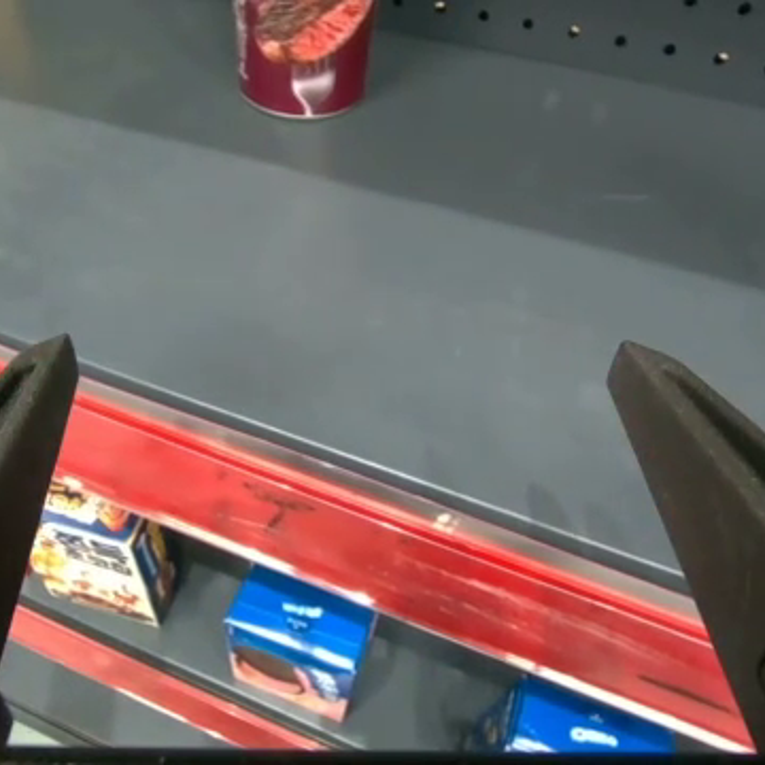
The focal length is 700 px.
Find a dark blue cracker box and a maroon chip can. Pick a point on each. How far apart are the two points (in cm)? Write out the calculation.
Dark blue cracker box: at (298, 634), depth ≈ 50.0 cm
Maroon chip can: at (304, 39), depth ≈ 34.1 cm
Offset in the image plane ≈ 35.1 cm
Depth offset = 50.0 - 34.1 = 15.9 cm
Straight-line distance = √(offset in the image plane² + depth offset²) = √(35.1² + 15.9²) = 38.5 cm
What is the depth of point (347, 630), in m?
0.498
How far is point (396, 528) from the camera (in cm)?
26.3
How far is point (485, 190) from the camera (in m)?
0.343
